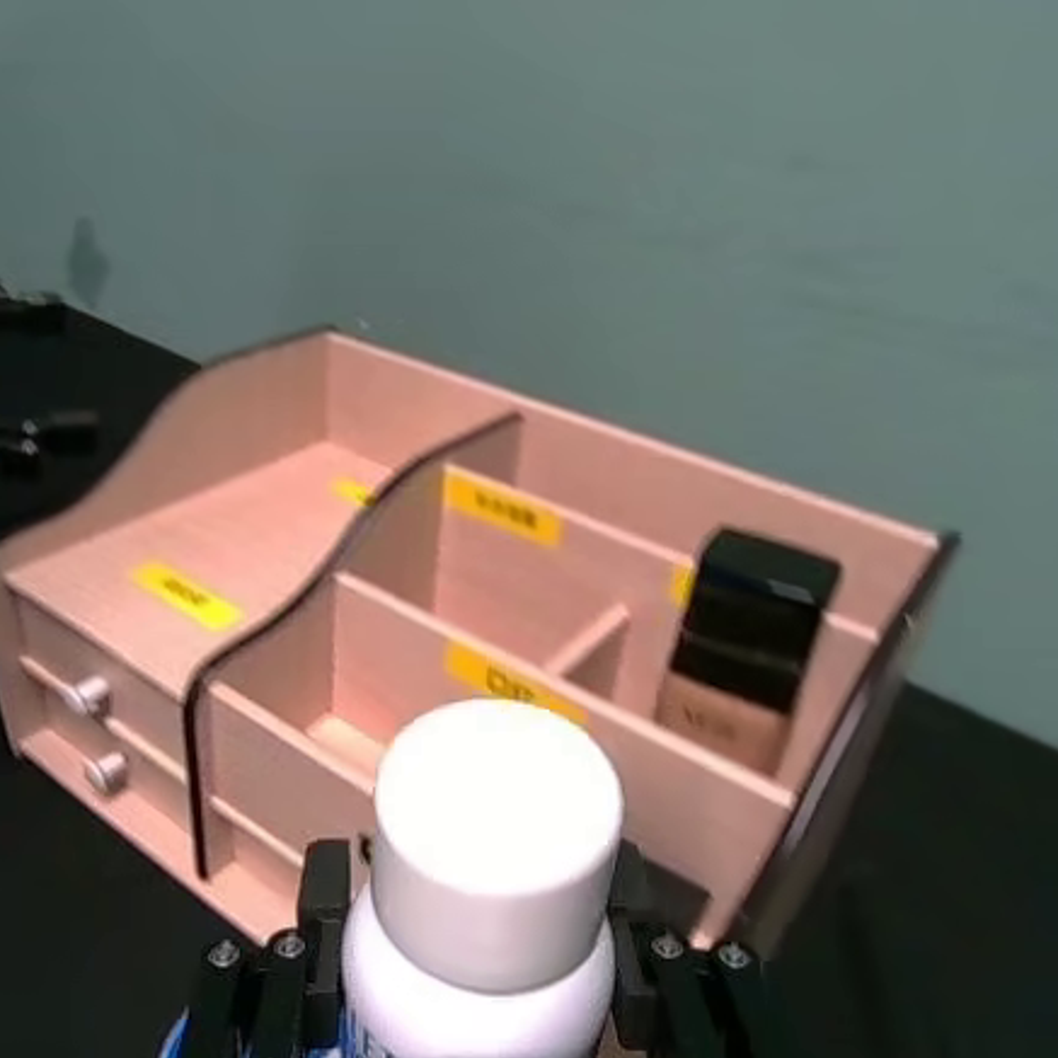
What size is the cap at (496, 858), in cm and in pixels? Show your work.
Real size ≈ 4.0 cm
Edge pixels: (489, 991), (505, 701)
Apparent size = sqrt((505 - 489)^2 + (991 - 701)^2) = 290 px
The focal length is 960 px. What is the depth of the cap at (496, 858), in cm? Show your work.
Distance = focal length * real size / apparent size = 960 * 4.0 / 290 = 13.2 cm
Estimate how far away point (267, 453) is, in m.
0.43
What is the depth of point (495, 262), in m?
0.56
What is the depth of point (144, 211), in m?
0.76
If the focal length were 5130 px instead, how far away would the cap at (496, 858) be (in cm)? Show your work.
Distance = focal length * real size / apparent size = 5130 * 4.0 / 290 = 70.8 cm
